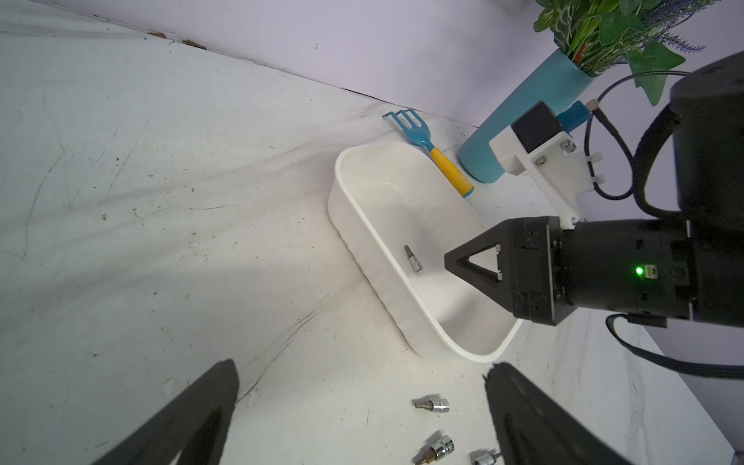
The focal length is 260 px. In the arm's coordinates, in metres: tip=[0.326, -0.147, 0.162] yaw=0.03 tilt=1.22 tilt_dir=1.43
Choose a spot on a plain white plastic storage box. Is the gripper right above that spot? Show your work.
Plain white plastic storage box: pixel (396, 205)
Spot straight below the gripper: (286, 424)
Offset right in the picture ≈ 0.105 m
Offset up in the picture ≈ 0.246 m
Picture right, in the arm's axes = (cos(yaw), sin(yaw)) = (cos(0.03), sin(0.03)) = (1.000, 0.030)
Picture up, in the arm's axes = (-sin(yaw), cos(yaw)) = (-0.030, 1.000)
Move = offset right × picture right + offset up × picture up = 0.105 × (1.000, 0.030) + 0.246 × (-0.030, 1.000) = (0.098, 0.249) m
New position = tip + move = (0.326, -0.147) + (0.098, 0.249) = (0.424, 0.102) m
Length of the move = √(0.098² + 0.249²) = 0.268 m
Lined up (within 0.02 m)? 0.268 ≥ 0.02, so no
